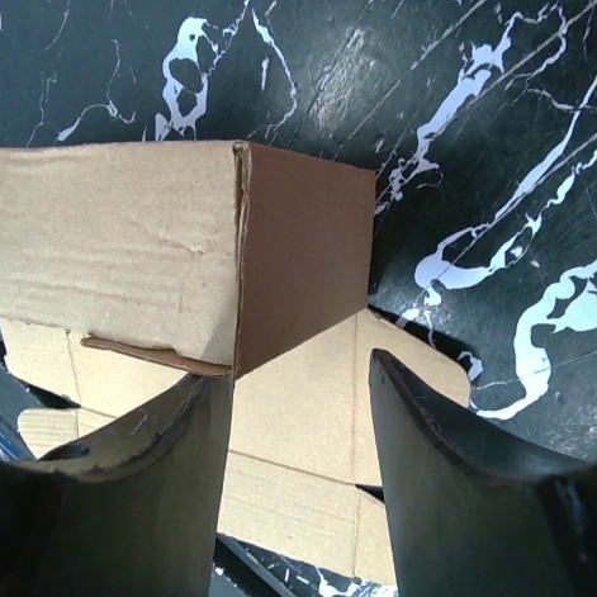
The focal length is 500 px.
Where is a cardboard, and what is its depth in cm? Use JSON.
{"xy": [200, 257], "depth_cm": 10.9}
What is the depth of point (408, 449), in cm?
9.5
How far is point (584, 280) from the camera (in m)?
0.162
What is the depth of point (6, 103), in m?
0.244
